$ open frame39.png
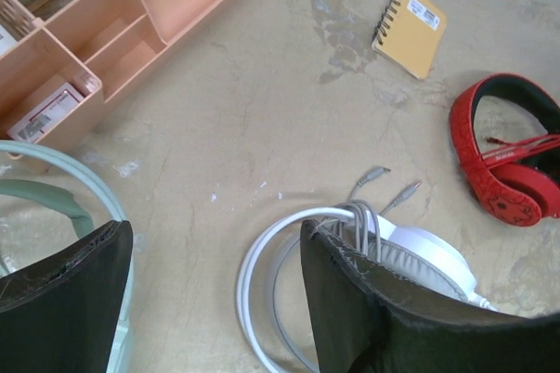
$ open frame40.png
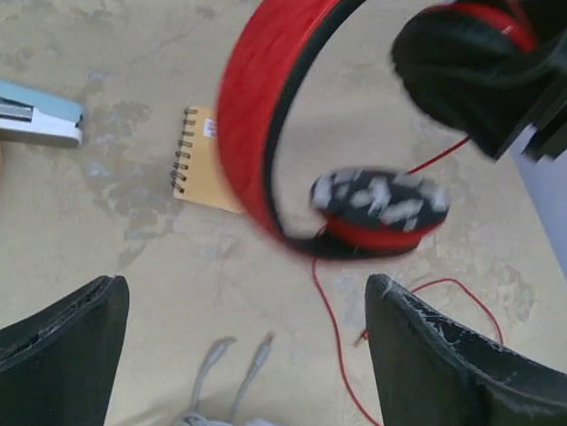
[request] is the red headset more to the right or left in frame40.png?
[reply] Right.
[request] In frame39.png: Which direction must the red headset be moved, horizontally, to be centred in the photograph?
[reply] Left.
